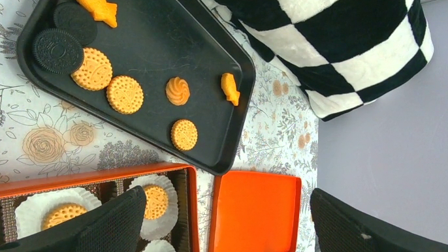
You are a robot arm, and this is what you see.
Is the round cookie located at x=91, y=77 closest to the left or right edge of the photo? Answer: Left
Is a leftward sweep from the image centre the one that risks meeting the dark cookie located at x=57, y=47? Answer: Yes
